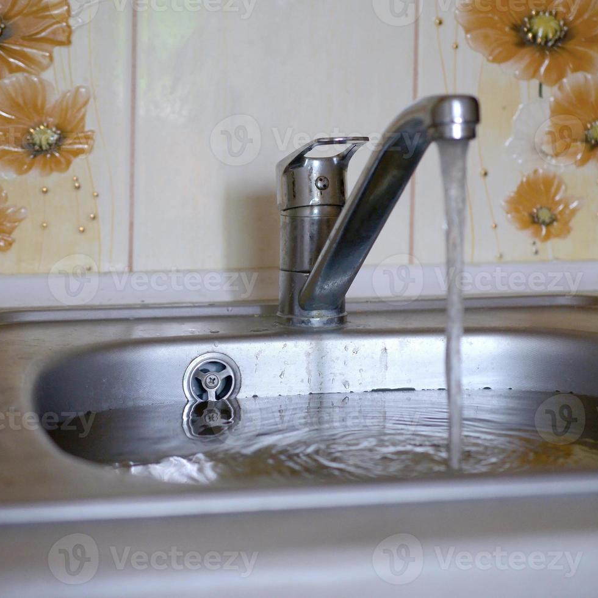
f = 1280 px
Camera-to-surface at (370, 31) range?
It's 113.1cm away.
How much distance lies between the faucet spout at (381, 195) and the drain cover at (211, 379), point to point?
Straight line: 21.7cm.
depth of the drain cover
The depth is 96.5cm.
